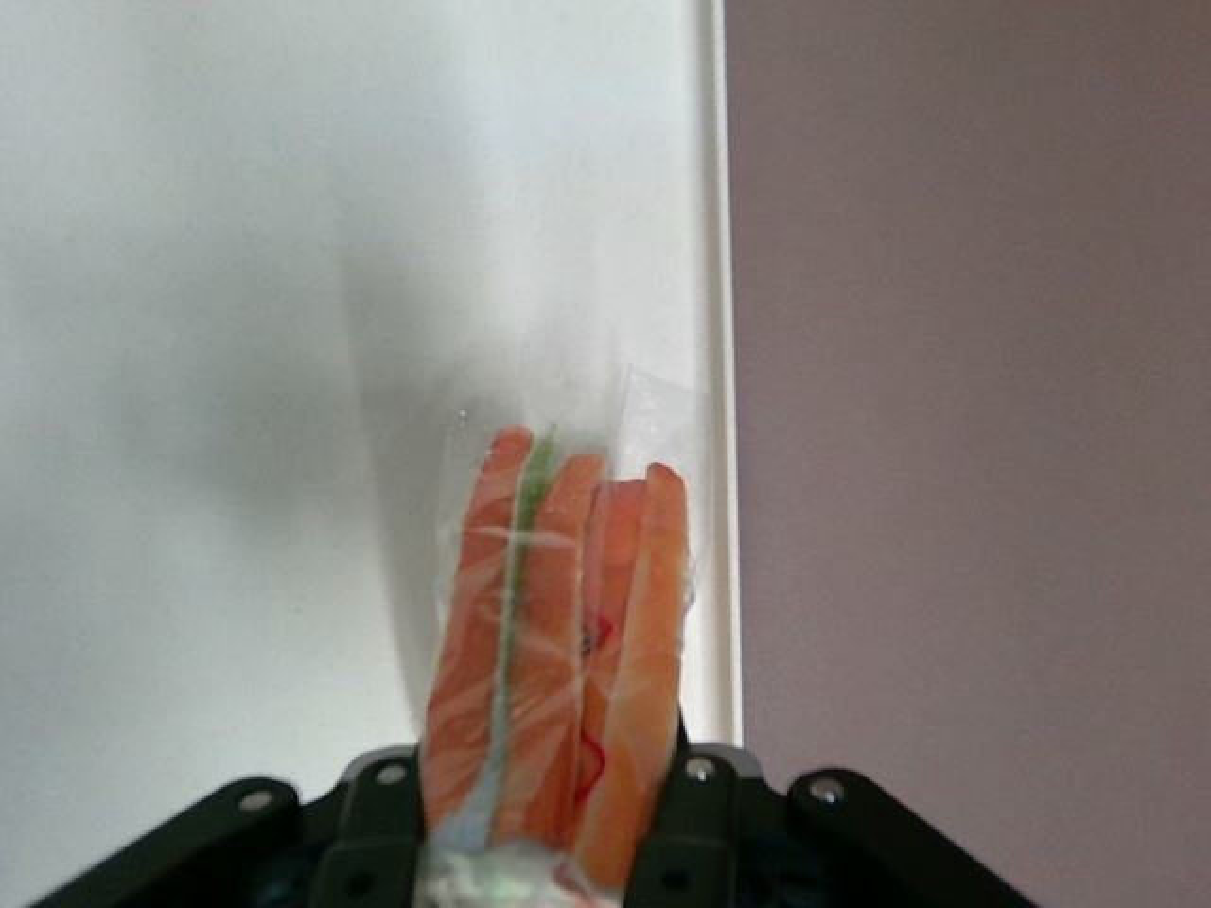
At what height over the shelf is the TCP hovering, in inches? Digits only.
3.4

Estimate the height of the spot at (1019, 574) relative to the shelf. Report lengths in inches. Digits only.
0.0

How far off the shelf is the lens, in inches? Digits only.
9.3

